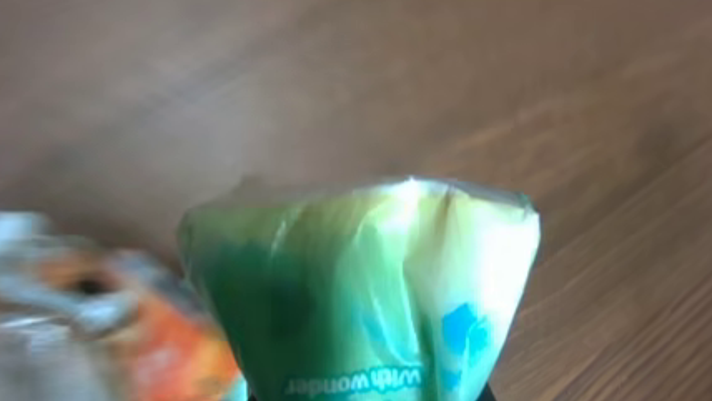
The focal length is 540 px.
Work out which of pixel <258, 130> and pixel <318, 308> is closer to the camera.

pixel <318, 308>

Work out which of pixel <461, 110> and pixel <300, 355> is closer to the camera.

pixel <300, 355>

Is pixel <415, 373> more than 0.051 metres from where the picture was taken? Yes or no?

yes

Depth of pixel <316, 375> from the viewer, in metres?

0.07 metres

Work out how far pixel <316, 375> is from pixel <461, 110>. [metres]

0.27 metres

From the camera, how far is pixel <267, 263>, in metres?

0.07 metres

